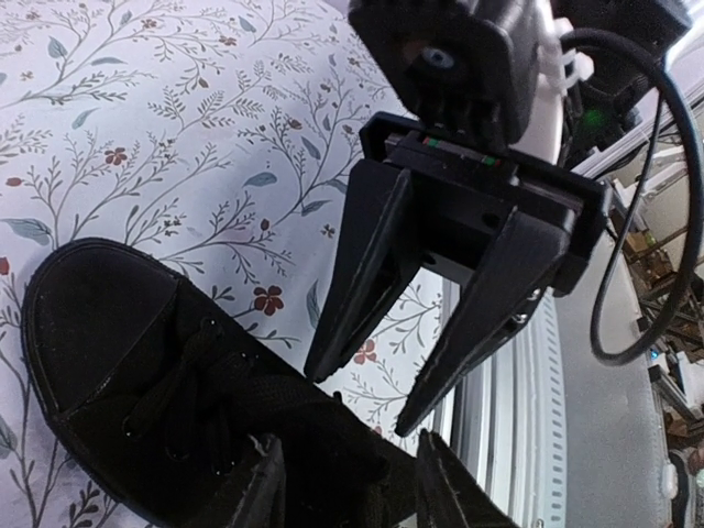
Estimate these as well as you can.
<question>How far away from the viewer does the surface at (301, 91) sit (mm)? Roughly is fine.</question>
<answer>311 millimeters from the camera.</answer>
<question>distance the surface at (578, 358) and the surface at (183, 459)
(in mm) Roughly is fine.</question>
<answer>My estimate is 406 millimeters.</answer>
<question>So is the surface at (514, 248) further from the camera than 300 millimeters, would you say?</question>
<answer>No</answer>
